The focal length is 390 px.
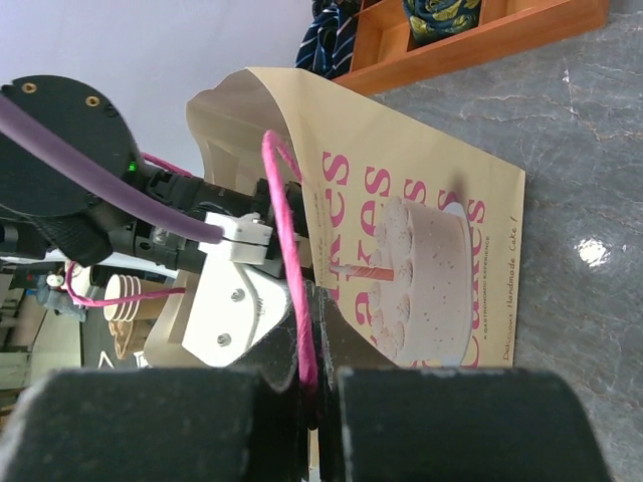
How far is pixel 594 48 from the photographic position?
334 millimetres

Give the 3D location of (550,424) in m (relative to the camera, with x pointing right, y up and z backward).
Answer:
(0.019, -0.015, -0.031)

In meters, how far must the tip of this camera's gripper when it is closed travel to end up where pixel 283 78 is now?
0.095

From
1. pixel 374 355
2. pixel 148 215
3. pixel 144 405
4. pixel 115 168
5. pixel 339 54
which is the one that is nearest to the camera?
pixel 144 405

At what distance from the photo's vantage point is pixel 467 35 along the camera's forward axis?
0.372 metres

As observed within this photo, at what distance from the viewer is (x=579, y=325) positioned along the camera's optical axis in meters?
0.305

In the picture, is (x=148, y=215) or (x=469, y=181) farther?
(x=469, y=181)

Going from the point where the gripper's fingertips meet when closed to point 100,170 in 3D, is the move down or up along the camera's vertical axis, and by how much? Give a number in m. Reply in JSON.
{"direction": "up", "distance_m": 0.041}

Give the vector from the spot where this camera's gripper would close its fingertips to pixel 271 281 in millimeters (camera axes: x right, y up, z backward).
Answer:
(-16, 6, -2)

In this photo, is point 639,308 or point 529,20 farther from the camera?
point 529,20

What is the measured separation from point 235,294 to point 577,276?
11.26 inches

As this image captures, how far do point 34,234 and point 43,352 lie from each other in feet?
17.142

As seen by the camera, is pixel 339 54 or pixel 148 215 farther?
pixel 339 54

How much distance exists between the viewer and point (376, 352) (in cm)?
8.7

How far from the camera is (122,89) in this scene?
2.022 ft

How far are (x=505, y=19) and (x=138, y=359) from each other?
3.317ft

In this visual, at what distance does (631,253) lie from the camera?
0.949 feet

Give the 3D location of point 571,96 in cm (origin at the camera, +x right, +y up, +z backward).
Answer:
(22.0, 12.7, -34.0)

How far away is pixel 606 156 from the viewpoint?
31.3cm

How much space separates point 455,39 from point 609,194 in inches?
7.94

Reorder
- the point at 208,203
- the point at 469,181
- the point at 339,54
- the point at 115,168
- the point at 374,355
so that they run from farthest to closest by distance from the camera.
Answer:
the point at 339,54 > the point at 469,181 > the point at 208,203 > the point at 115,168 > the point at 374,355

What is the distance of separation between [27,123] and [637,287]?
362 millimetres

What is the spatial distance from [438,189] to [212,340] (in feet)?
0.517

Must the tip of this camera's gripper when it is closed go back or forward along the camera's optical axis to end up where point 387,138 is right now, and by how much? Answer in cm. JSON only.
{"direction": "forward", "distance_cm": 6.0}

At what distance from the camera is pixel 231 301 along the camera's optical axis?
0.157m

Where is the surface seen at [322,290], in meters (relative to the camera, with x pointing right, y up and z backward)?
(0.001, -0.017, -0.141)

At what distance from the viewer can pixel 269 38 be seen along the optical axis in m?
0.655
